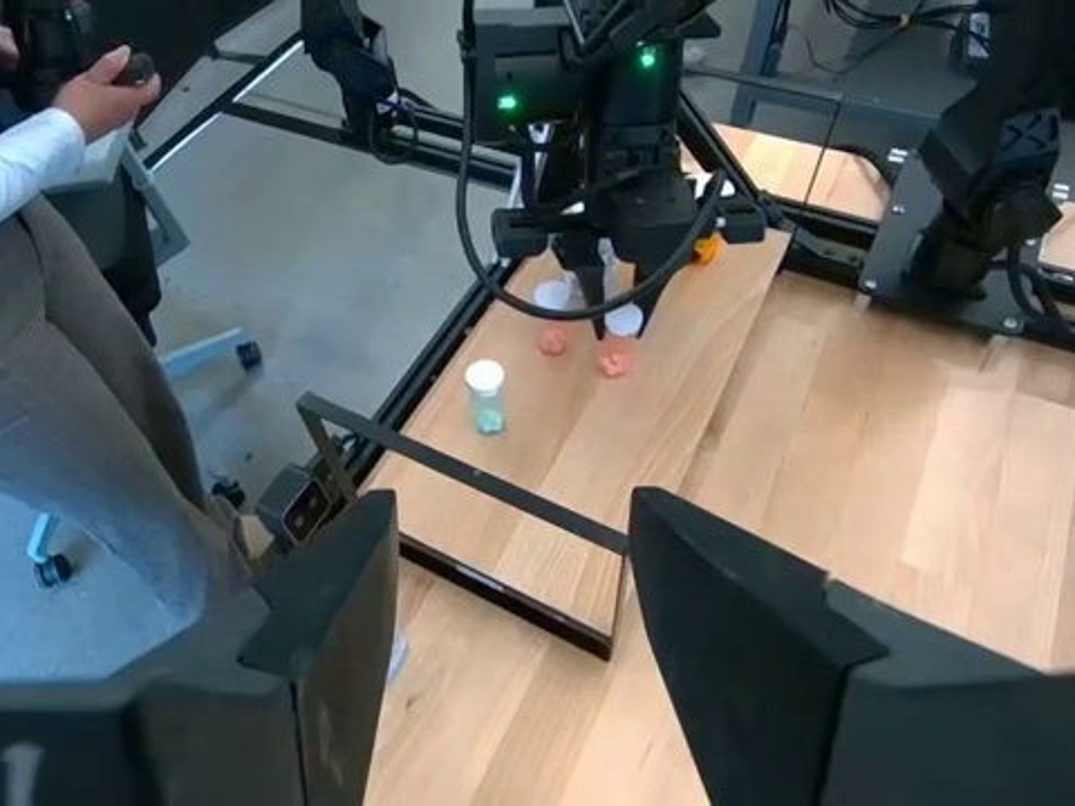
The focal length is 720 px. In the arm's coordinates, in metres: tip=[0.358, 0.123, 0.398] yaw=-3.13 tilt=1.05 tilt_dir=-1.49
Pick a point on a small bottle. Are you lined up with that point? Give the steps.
Small bottle: at (487, 372)
Spot straight below the gripper: below the picture
Offset right in the picture ≈ -0.026 m
Offset up in the picture ≈ 0.276 m
Picture right, in the arm's axes = (cos(yaw), sin(yaw)) = (cos(-3.13), sin(-3.13)) = (-1.000, -0.012)
Picture up, in the arm's axes = (-sin(yaw), cos(yaw)) = (0.012, -1.000)
Move = offset right · picture right + offset up · picture up = -0.026 · (-1.000, -0.012) + 0.276 · (0.012, -1.000) = (0.029, -0.276) m
Goal = tip + move = (0.358, 0.123) + (0.029, -0.276) = (0.387, -0.153) m
Length of the move = √(0.029² + (-0.276)²) = 0.278 m
Lined up (within 0.02 m)? 0.278 ≥ 0.02, so no
